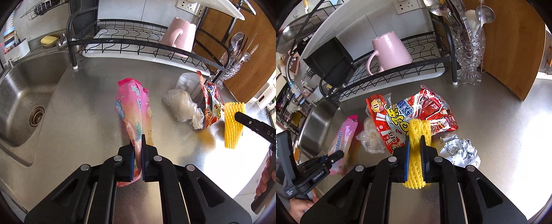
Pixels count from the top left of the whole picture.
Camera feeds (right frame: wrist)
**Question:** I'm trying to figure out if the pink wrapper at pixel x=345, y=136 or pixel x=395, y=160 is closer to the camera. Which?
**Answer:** Pixel x=395, y=160.

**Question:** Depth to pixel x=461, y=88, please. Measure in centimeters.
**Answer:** ~21.4 cm.

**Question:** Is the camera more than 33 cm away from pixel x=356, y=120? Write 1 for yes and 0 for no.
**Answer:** 0

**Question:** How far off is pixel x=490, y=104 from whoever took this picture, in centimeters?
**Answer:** ~17.0 cm.

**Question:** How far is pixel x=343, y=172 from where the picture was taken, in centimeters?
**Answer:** ~17.7 cm.

